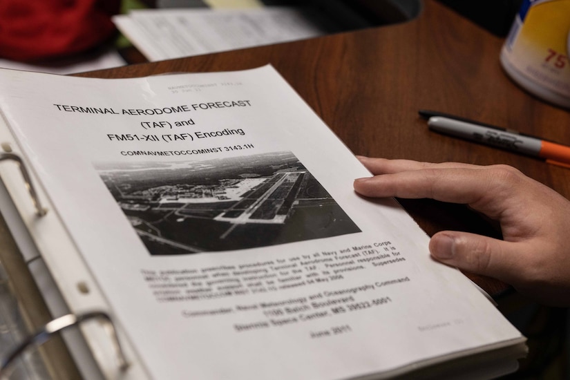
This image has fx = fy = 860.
### What would the black and white aerial photograph measure tip to tip?
My estimate is 14.5 cm.

### Which is nearer to the camera, would you say: the black and white aerial photograph or the white paper document at pixel (213, 30)?
The black and white aerial photograph, I think.

